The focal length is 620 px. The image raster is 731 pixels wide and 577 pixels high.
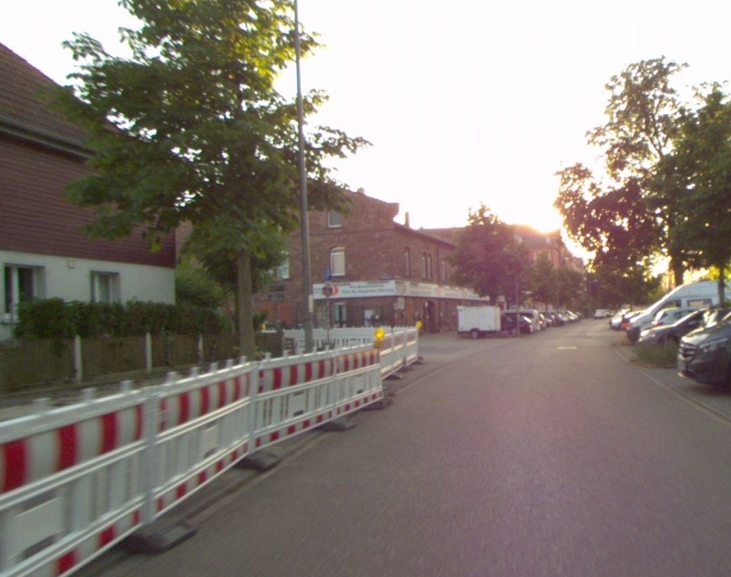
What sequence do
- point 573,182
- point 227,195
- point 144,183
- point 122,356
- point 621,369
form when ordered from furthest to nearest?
point 573,182, point 122,356, point 621,369, point 144,183, point 227,195

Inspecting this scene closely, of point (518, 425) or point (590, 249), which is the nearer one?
point (518, 425)

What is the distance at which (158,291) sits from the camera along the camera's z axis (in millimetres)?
21371

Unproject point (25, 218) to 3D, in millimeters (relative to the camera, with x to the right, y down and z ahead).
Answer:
(-7589, -1601, 17093)

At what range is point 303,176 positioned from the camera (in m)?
11.8

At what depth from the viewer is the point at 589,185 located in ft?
88.6

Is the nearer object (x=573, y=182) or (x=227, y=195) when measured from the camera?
(x=227, y=195)

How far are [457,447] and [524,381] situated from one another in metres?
6.59

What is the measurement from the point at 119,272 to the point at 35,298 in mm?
2585

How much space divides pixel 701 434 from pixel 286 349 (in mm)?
19056

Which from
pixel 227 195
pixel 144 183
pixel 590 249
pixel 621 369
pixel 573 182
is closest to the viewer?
pixel 227 195

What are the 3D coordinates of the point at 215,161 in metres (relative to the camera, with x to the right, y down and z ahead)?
(-2.34, -2.12, 11.61)

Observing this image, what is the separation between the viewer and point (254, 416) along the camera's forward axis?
23.2 feet

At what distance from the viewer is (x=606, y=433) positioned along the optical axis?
7.69 metres

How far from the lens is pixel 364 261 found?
144 ft

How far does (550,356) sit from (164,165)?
14.3 meters

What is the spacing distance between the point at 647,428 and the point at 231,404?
535 cm

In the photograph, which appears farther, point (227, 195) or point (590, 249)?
point (590, 249)

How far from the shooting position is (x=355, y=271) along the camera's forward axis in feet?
145

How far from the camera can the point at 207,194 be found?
34.3 ft

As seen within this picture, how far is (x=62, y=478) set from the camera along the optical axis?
4028mm

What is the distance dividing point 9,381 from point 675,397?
41.6 feet

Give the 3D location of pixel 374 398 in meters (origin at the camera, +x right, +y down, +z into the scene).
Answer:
(0.27, 1.86, 10.70)
